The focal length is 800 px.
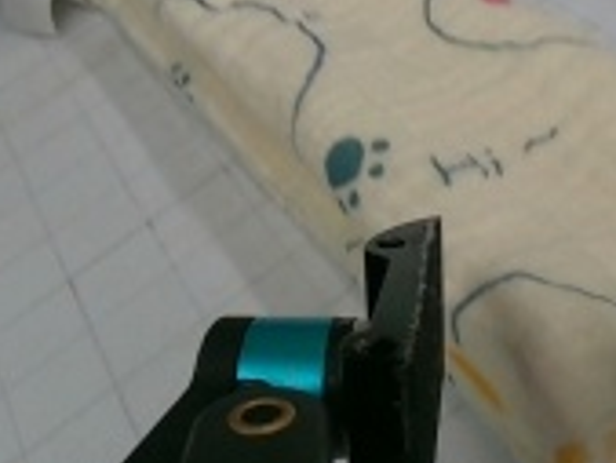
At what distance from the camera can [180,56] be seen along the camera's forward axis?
0.739ft

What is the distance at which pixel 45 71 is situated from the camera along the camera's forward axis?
0.922ft

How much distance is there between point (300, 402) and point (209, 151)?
15.8 cm

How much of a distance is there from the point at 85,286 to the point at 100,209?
25 millimetres

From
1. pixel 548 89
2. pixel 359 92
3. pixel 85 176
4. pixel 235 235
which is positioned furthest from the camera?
pixel 85 176

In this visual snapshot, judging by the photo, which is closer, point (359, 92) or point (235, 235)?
point (359, 92)

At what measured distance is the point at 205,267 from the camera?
0.646 ft

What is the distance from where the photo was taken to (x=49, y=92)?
0.272 metres

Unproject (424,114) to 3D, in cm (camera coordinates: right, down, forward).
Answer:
(2.5, -2.4, 16.5)

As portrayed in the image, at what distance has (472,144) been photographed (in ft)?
0.488

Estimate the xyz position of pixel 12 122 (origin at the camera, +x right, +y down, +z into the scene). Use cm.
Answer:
(-8.9, -3.4, 27.0)

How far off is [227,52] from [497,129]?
80 mm

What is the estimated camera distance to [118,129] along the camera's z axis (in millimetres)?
245

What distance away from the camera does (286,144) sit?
0.184 metres

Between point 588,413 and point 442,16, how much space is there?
0.109m

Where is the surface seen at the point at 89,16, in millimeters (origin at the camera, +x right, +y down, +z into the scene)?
(-72, -73, 291)

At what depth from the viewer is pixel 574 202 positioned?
5.08 inches

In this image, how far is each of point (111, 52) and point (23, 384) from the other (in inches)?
4.60

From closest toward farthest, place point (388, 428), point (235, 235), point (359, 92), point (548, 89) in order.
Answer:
point (388, 428) → point (548, 89) → point (359, 92) → point (235, 235)

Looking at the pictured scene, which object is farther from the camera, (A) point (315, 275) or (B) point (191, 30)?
(B) point (191, 30)

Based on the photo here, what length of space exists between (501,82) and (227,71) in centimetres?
7.2

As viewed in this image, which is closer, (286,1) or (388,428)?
(388,428)

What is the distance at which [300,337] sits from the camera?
0.265ft
